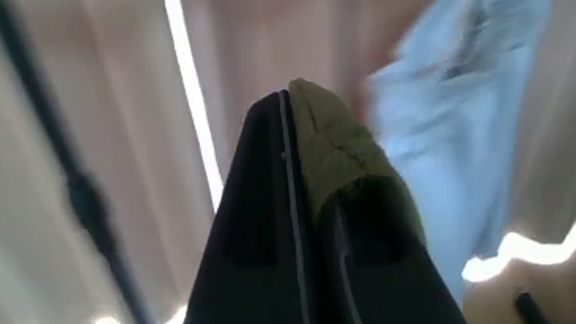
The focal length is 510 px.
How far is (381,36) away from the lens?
70.1cm

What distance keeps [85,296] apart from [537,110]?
0.927m

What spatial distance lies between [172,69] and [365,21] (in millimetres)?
265

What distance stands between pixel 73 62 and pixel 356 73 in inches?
15.35

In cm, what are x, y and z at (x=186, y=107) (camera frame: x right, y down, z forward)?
(-14.7, -7.8, 72.2)

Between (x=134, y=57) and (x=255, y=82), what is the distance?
17.1 cm

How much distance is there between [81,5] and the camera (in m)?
0.556

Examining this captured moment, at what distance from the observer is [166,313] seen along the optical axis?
3.741ft

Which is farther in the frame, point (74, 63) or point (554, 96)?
point (554, 96)

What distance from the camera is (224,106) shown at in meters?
0.730

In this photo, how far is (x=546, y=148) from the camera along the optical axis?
0.928 metres

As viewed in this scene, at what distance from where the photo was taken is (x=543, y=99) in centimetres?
83.4

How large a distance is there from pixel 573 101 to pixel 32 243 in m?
0.946

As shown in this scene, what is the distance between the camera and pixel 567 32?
748 millimetres

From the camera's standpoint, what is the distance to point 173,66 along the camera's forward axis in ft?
2.158

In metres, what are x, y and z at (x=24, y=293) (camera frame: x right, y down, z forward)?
(-0.515, 0.256, 0.975)

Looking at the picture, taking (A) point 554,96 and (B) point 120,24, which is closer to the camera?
(B) point 120,24

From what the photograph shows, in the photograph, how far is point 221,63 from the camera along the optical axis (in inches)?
26.49

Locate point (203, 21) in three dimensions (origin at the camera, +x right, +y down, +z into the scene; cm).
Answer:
(-10.5, -17.4, 61.6)

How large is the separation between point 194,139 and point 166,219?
0.645 ft
